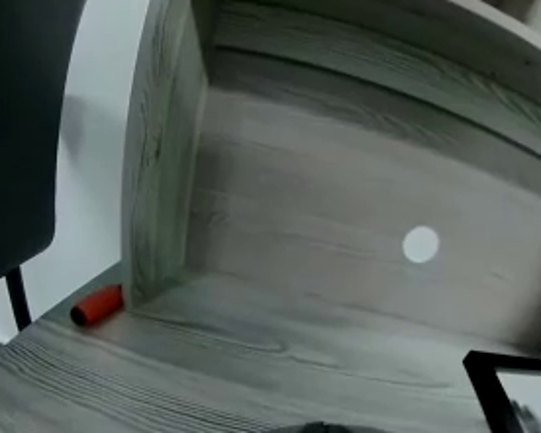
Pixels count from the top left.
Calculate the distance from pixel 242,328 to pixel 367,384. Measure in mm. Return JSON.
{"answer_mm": 143}

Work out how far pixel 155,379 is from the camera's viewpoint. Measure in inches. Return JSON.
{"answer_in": 8.4}

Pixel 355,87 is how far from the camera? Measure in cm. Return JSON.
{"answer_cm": 32.6}

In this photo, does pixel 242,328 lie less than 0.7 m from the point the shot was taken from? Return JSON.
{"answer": true}

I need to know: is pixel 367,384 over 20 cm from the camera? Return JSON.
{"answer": true}

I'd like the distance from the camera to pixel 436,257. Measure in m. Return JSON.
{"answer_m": 0.355}

